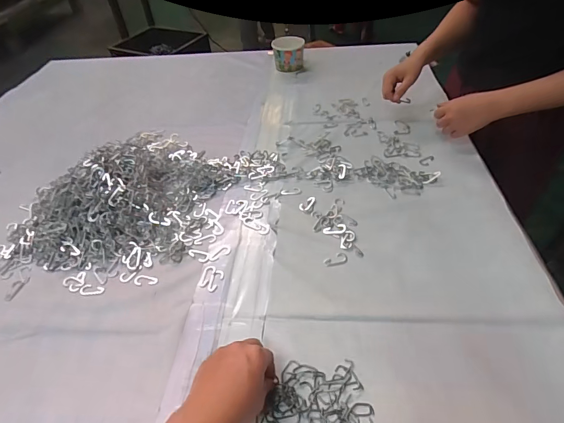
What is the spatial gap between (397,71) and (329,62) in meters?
0.39

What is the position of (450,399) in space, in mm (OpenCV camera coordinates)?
(193, 215, 416)

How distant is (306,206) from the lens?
2.141 ft

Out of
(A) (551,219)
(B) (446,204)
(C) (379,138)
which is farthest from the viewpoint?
(A) (551,219)

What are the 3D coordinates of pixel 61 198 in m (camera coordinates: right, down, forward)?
(-0.381, -0.022, 0.629)

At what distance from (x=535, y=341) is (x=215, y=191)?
1.806ft

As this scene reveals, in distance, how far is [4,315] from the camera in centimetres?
54.5

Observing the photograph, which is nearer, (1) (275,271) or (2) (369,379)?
(2) (369,379)

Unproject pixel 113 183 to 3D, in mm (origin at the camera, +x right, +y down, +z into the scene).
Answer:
(-292, -48, 629)

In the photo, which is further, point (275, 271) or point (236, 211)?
point (236, 211)

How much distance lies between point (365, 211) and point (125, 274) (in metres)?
0.41

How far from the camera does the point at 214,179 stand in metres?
0.71

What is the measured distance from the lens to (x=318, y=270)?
0.55m

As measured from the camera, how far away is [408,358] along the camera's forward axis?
1.471 ft

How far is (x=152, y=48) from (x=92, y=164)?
47.29 inches

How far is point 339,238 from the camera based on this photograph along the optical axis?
589mm

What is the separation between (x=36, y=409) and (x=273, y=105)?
2.533 feet

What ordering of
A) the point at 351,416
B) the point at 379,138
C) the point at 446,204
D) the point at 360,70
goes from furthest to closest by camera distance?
the point at 360,70, the point at 379,138, the point at 446,204, the point at 351,416

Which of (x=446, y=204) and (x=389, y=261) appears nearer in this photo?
(x=389, y=261)

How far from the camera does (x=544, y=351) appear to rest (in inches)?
17.68

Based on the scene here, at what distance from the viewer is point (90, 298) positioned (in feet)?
1.81

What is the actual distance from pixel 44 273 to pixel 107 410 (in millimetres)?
279

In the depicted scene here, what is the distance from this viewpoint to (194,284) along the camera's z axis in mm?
546
